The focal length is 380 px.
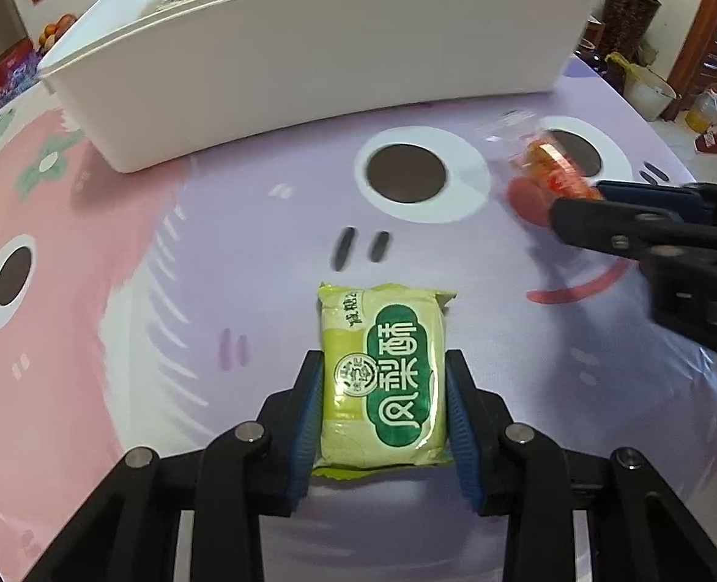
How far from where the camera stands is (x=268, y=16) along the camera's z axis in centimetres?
12.5

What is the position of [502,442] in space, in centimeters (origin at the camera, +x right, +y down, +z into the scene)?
(3.2, 3.5, 7.7)

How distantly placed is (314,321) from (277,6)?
133mm

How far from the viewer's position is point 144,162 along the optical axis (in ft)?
0.587

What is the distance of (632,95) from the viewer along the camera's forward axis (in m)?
1.182

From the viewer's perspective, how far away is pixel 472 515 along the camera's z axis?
0.107 m

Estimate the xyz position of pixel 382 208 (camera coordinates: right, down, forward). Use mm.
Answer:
(10, -37, 165)

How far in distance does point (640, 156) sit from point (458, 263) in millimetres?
161

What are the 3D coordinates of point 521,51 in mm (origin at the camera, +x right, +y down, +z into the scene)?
(92, -136, 168)

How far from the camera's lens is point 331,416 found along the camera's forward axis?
0.354 ft

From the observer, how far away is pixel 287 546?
0.105 meters

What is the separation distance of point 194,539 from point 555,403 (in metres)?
0.124

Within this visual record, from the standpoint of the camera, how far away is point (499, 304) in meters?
0.141

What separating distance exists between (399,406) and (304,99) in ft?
0.503

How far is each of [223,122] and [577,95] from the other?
9.26 inches

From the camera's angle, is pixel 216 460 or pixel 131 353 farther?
pixel 131 353

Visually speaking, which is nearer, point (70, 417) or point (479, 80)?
point (70, 417)

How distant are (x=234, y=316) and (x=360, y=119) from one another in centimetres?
12.7

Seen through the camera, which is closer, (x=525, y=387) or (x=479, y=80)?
(x=525, y=387)

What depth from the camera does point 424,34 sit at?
151 millimetres

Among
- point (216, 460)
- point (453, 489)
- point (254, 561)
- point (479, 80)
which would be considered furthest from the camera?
point (479, 80)

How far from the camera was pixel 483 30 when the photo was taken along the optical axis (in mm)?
152

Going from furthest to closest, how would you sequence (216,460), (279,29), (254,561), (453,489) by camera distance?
(279,29)
(453,489)
(216,460)
(254,561)
